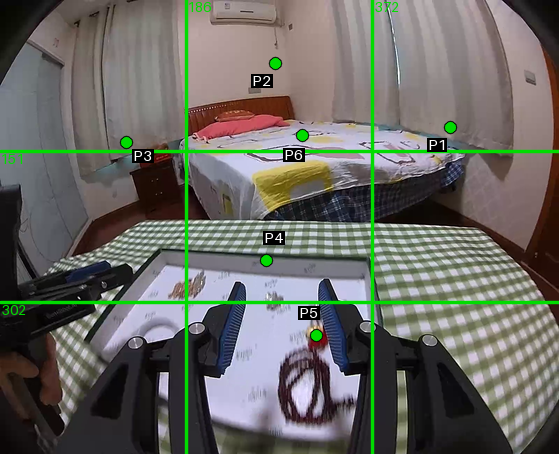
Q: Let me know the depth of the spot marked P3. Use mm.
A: 1654 mm.
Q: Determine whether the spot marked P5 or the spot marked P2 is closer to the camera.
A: The spot marked P5.
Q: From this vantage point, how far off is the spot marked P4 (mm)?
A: 288 mm.
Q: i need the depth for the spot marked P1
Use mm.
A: 932 mm.
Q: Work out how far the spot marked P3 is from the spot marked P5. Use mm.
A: 2447 mm.
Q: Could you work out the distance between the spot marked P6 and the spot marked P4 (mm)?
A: 1082 mm.
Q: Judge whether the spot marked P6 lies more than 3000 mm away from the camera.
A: No.
